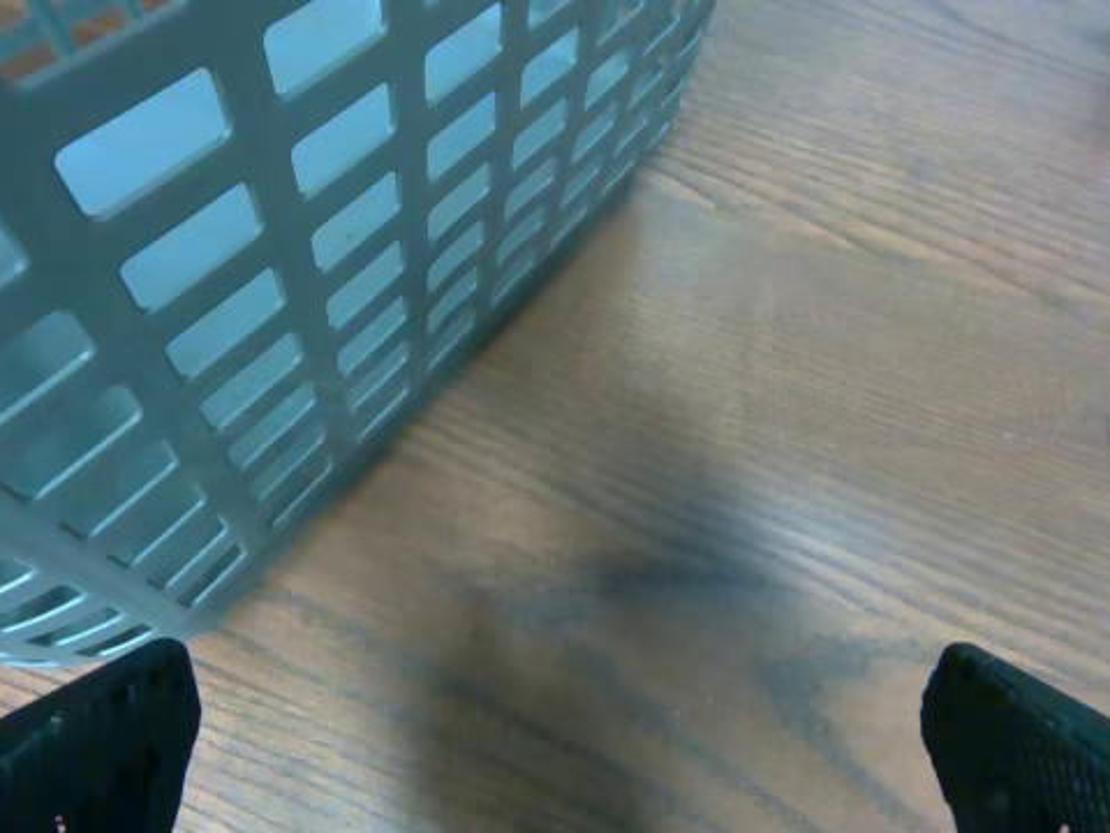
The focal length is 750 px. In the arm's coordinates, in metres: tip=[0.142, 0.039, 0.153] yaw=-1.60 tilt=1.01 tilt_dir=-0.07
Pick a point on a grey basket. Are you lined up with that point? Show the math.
Grey basket: pixel (75, 255)
Going straight down, the gripper lands at: (514, 796)
Offset right in the picture ≈ -0.071 m
Offset up in the picture ≈ 0.055 m
Picture right, in the arm's axes = (cos(yaw), sin(yaw)) = (cos(-1.60), sin(-1.60)) = (-0.029, -1.000)
Picture up, in the arm's axes = (-sin(yaw), cos(yaw)) = (1.000, -0.029)
Move = offset right × picture right + offset up × picture up = -0.071 × (-0.029, -1.000) + 0.055 × (1.000, -0.029) = (0.057, 0.069) m
New position = tip + move = (0.142, 0.039) + (0.057, 0.069) = (0.199, 0.108) m
Length of the move = √(0.057² + 0.069²) = 0.089 m
Lined up (within 0.02 m)? 0.089 ≥ 0.02, so no
